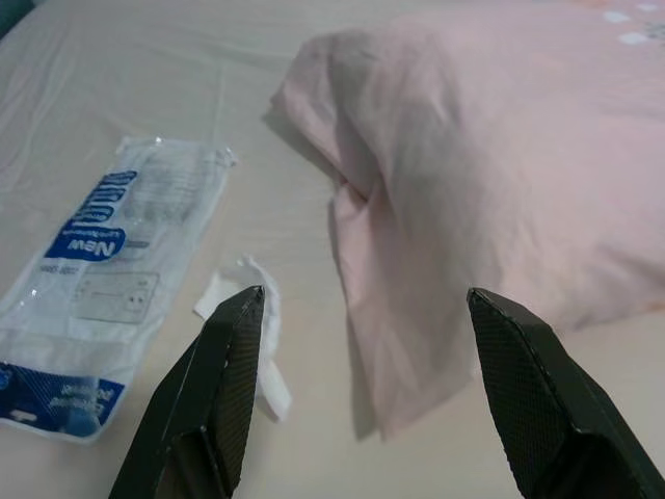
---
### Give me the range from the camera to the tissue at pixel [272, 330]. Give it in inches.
12.6 in.

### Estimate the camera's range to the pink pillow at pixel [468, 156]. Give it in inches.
12.1 in.

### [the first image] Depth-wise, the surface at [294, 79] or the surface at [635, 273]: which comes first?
The surface at [635, 273].

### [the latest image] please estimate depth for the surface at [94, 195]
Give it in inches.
18.6 in.

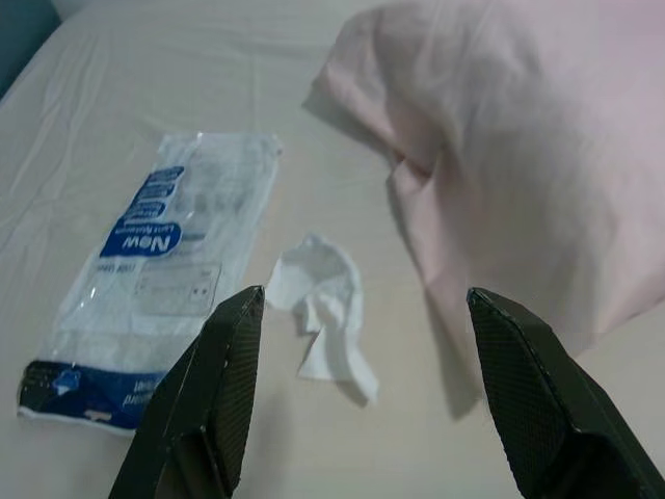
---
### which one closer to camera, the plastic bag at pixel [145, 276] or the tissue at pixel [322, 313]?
The tissue.

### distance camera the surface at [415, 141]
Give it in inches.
16.1 in.

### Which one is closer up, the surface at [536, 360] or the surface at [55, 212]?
The surface at [536, 360].

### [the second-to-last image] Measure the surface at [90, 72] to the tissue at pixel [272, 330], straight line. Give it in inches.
21.8 in.

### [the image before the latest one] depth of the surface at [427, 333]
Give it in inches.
11.8 in.

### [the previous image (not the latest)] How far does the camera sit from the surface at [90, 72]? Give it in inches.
25.1 in.

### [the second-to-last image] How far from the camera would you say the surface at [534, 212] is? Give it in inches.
10.9 in.

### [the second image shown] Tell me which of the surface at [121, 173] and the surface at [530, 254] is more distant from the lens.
The surface at [121, 173].

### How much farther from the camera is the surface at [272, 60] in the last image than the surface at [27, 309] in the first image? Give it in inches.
8.7 in.

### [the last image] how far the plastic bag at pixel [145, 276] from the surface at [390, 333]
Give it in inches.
9.0 in.

